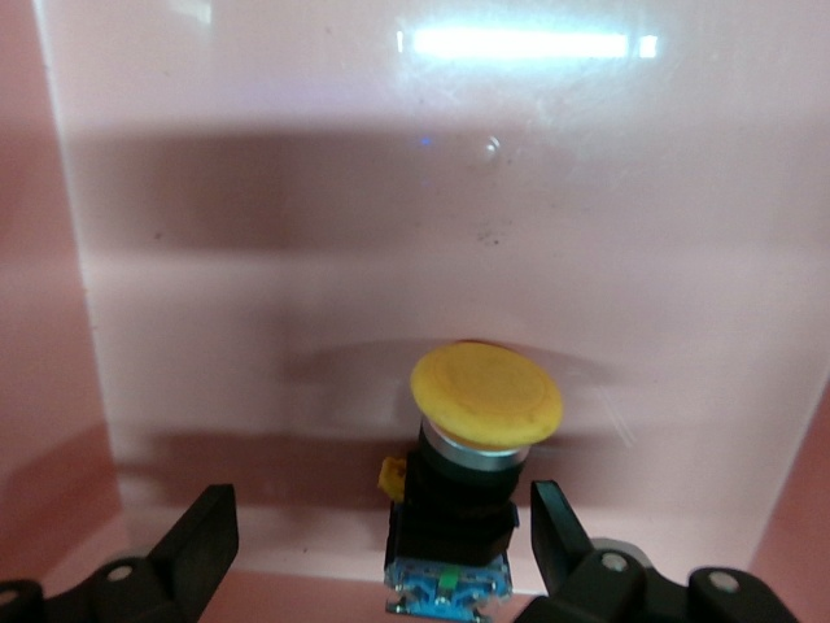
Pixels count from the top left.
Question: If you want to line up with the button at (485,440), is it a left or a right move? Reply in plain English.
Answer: With respect to the fingers, the button at (485,440) is located on the right.

